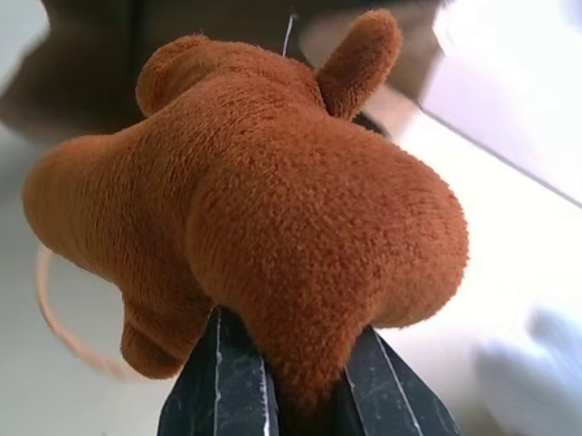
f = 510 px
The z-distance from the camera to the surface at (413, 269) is 0.075 m.
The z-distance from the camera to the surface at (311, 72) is 0.139 m.
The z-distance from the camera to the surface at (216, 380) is 0.061 m.
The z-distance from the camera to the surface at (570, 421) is 0.164 m.
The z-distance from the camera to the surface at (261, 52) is 0.129 m.
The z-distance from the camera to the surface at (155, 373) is 0.131 m.
